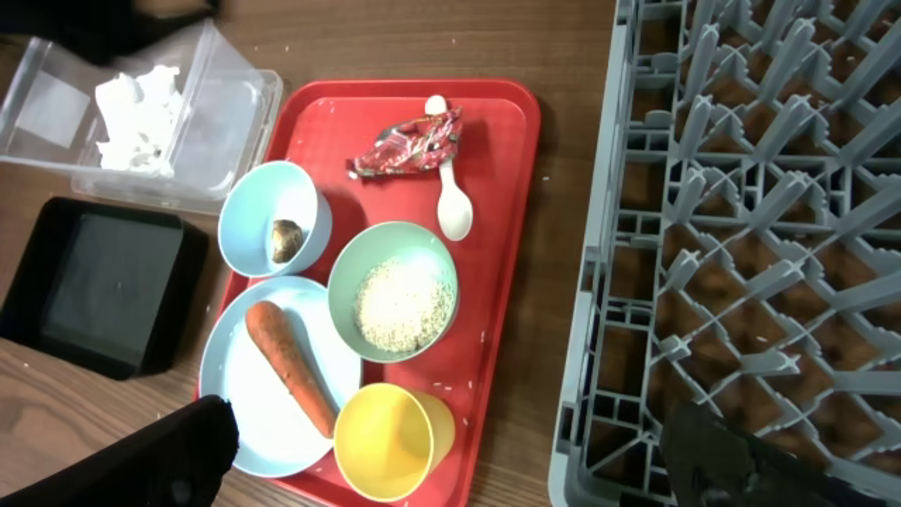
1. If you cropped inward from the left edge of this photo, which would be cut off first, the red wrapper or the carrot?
The carrot.
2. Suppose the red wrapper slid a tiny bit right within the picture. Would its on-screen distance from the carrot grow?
Yes.
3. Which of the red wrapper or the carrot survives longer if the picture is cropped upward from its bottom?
The red wrapper.
